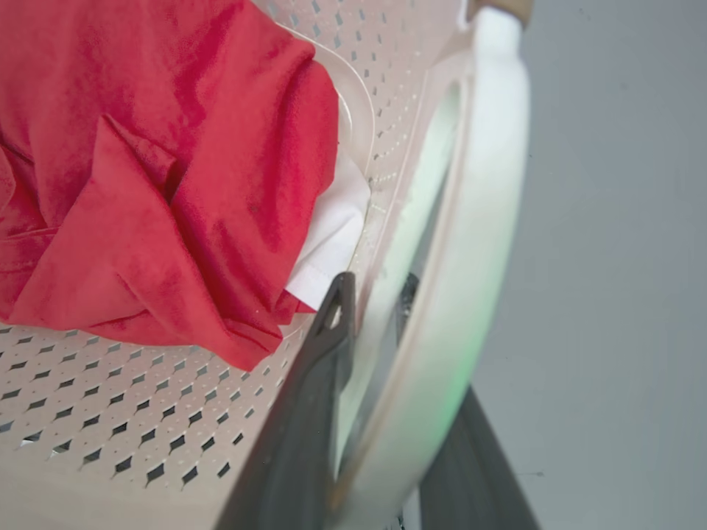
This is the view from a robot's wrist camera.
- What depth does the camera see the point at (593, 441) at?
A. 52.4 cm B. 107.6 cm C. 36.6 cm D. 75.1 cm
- C. 36.6 cm
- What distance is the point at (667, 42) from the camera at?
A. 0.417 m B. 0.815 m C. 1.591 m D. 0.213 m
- A. 0.417 m
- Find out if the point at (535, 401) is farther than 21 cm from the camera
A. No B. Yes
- B. Yes
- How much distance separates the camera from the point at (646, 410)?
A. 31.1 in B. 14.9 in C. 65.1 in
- B. 14.9 in
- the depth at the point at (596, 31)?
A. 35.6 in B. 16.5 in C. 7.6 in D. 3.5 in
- B. 16.5 in
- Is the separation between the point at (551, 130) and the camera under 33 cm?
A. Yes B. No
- B. No
